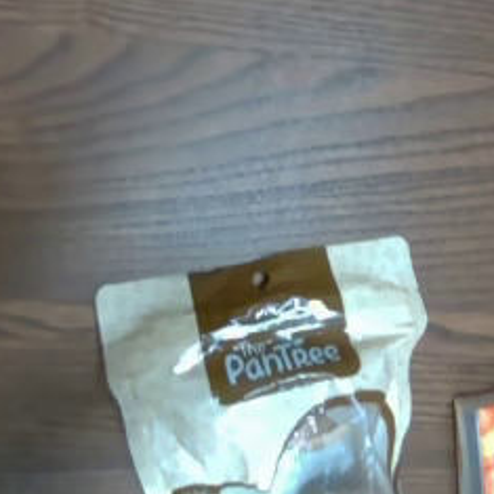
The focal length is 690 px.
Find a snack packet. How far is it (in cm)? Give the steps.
Pixel: (255, 347)
Edge pixels: (142, 480), (400, 446)
Size in pixels = sqrt((400 - 142)^2 + (480 - 446)^2) = 260 px
True size: about 12.6 cm
Depth = focal length * true size / size in pixels = 690 * 12.6 / 260 = 33.4 cm
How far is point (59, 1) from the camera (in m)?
0.306
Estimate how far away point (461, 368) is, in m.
0.353
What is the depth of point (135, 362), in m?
0.305
